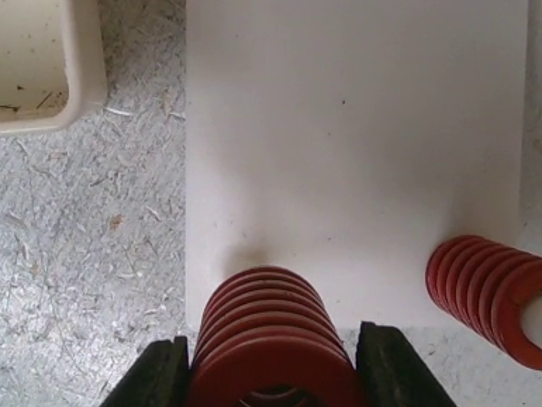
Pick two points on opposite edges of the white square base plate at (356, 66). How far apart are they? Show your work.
True span ≈ 12.7 cm
Edge pixels: (188, 97), (523, 99)
Span in the image = sqrt((523 - 188)^2 + (99 - 97)^2) = 335 px
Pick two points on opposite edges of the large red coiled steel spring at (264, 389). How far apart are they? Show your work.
True span ≈ 2.7 cm
Edge pixels: (189, 389), (362, 389)
Span in the image = 362 - 189 = 173 px
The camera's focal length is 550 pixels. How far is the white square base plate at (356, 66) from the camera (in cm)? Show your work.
Distance from the camera = focal length * true span / span in the image = 550 * 12.7 / 335 = 20.9 cm
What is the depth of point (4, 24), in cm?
18.8
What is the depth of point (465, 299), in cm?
16.7
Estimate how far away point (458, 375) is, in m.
0.216
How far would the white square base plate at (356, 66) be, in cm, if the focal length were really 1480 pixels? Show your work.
Distance from the camera = focal length * true span / span in the image = 1480 * 12.7 / 335 = 56.1 cm
